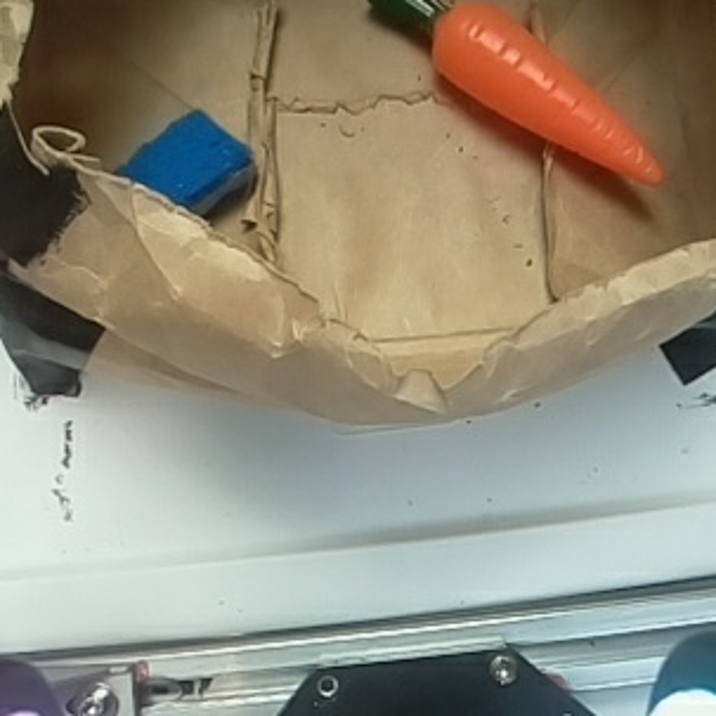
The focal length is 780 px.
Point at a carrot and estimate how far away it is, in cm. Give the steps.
Location: (542, 83)
Edge pixels: (490, 111), (541, 43)
Apparent size = √((541 - 490)² + (111 - 43)²) = 85 px
True size ≈ 2.8 cm
Depth = focal length · true size / apparent size = 780 · 2.8 / 85 = 25.7 cm
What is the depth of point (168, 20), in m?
0.290
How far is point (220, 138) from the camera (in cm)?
26.2
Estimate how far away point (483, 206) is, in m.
0.286
